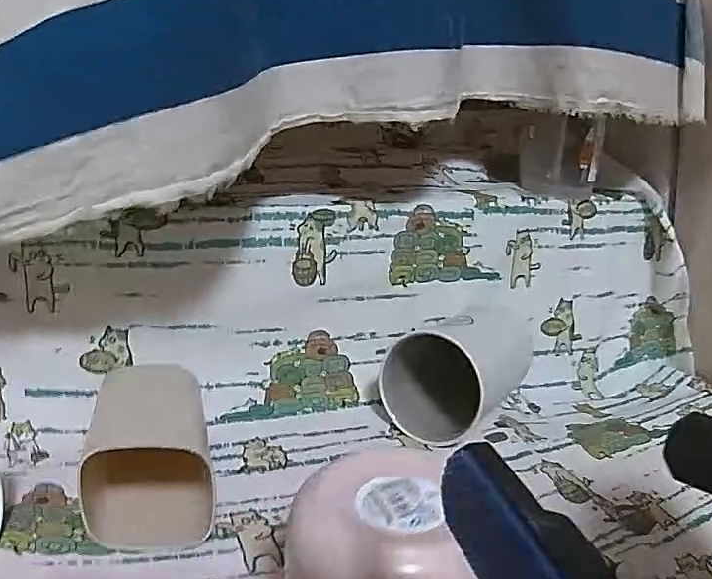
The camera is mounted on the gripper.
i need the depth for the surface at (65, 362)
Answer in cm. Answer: 38.4 cm
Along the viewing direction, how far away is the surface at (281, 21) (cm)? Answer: 35.5 cm
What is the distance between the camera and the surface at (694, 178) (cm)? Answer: 54.4 cm
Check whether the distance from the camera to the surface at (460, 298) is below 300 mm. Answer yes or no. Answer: No
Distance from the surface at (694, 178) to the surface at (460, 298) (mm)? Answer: 293 mm
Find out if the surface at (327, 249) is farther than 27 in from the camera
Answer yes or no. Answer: No
